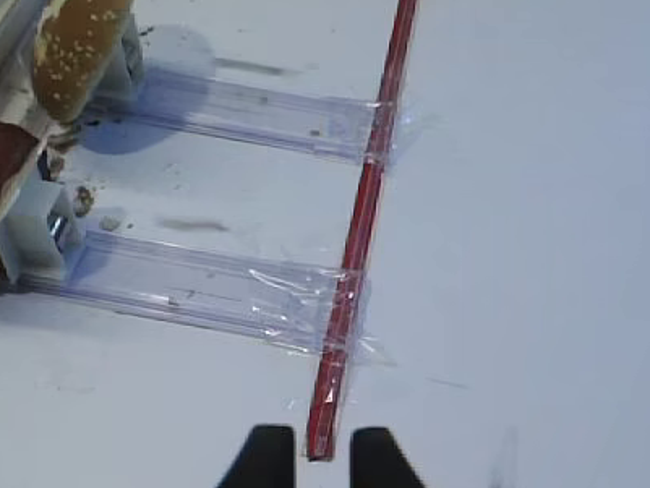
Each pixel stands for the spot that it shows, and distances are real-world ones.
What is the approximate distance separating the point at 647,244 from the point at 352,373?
155mm

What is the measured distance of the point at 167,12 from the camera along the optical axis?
44.9 centimetres

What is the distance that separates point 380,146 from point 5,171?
0.177 metres

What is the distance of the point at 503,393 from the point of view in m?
0.317

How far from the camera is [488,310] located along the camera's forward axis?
340 millimetres

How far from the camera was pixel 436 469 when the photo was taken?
0.970 feet

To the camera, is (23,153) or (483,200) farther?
(483,200)

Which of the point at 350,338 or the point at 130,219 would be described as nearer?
the point at 350,338

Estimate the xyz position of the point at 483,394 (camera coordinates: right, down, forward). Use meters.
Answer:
(0.064, 0.060, 0.316)

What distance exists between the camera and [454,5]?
46.7 centimetres

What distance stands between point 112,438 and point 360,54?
247mm

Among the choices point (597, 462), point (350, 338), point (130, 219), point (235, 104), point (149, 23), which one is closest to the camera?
point (597, 462)

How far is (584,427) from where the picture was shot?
31.0 cm

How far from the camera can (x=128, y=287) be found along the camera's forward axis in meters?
0.337

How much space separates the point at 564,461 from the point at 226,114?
229 mm

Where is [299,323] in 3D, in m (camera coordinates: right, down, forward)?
(-0.011, 0.033, 0.331)

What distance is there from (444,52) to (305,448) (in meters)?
0.244

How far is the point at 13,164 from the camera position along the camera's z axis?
303 millimetres

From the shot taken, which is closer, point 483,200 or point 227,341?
point 227,341

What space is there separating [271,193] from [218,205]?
2.6cm

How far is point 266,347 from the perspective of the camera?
32.3 centimetres

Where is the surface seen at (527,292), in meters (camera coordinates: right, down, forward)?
(0.089, 0.021, 0.347)

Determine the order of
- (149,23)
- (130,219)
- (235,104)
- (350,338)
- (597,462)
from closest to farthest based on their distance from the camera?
(597,462) < (350,338) < (130,219) < (235,104) < (149,23)
